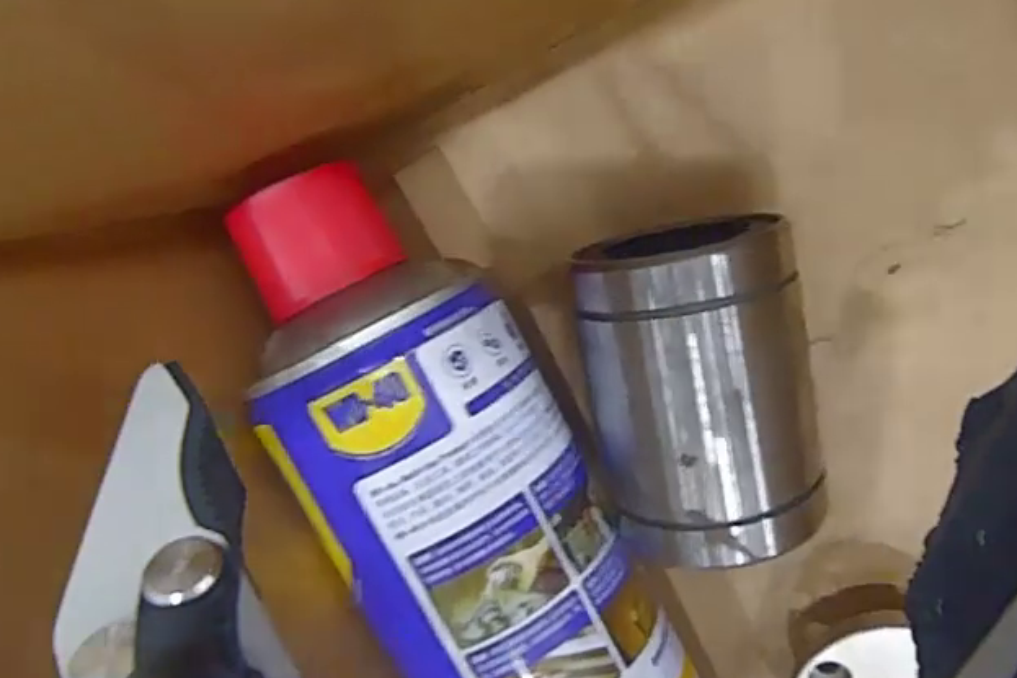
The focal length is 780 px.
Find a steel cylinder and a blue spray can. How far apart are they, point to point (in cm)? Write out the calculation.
Steel cylinder: at (697, 391), depth ~ 15.7 cm
Blue spray can: at (475, 490), depth ~ 16.3 cm
Gap across the image ~ 5.0 cm
Depth gap = 16.3 - 15.7 = 0.6 cm
Total distance = sqrt(gap across the image**2 + depth gap**2) = sqrt(5.0**2 + 0.6**2) = 5.0 cm
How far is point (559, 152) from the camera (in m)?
0.201
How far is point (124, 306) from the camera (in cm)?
16.4
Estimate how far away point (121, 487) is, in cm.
9.2
